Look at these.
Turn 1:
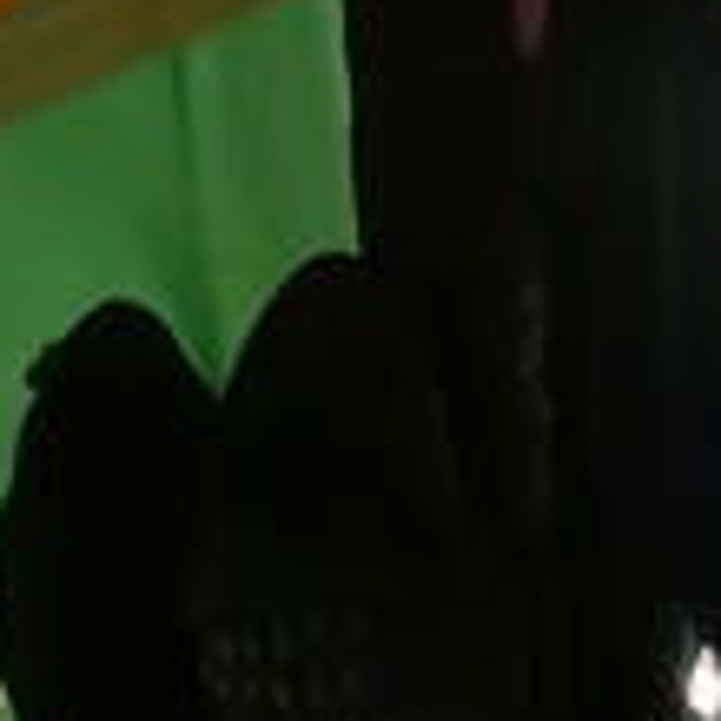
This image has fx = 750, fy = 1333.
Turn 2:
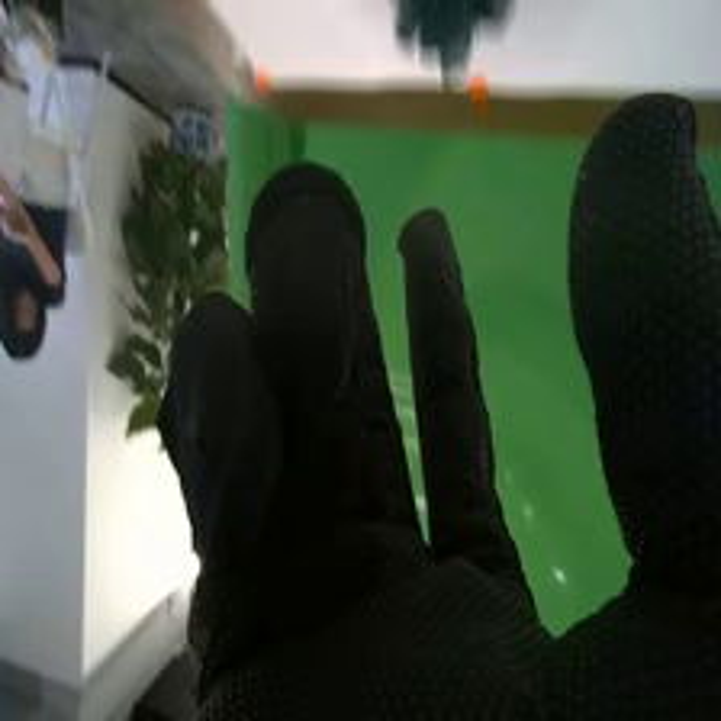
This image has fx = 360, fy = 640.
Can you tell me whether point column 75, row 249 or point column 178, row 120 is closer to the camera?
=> point column 75, row 249
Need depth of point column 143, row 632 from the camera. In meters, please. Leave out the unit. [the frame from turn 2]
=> 3.05
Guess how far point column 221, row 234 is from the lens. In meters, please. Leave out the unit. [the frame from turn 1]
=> 1.36
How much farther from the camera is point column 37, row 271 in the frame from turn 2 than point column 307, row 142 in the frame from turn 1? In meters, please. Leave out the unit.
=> 0.72
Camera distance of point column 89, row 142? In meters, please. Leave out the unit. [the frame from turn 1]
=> 1.25
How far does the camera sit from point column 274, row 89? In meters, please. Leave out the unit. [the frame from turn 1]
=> 1.42
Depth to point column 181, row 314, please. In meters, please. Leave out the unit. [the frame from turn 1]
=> 1.33
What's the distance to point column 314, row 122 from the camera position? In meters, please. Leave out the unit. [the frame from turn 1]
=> 1.45
